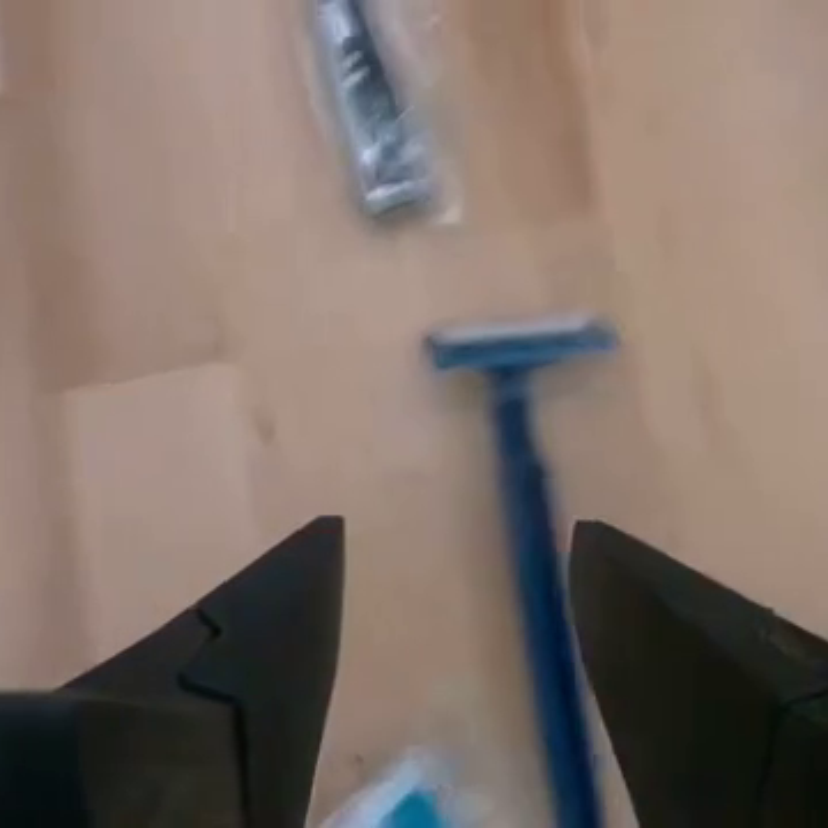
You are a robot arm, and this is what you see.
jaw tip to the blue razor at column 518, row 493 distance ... 5.9 centimeters
